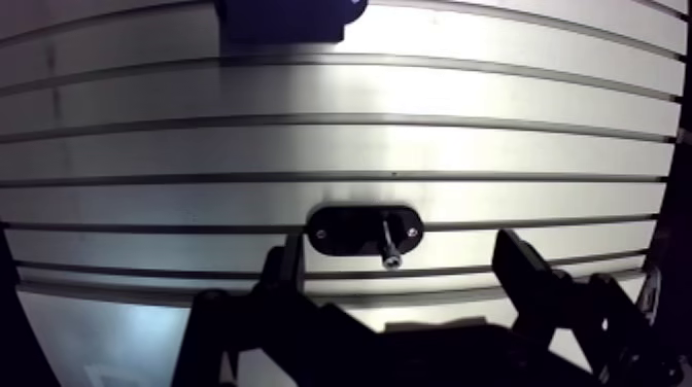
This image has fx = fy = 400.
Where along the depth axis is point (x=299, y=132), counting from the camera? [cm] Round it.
Roughly 32 centimetres.
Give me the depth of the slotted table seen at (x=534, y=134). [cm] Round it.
Roughly 33 centimetres.
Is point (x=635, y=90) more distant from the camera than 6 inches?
Yes.
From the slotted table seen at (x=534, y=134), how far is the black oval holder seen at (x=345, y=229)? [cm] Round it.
Roughly 20 centimetres.
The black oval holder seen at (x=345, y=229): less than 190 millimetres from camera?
No.
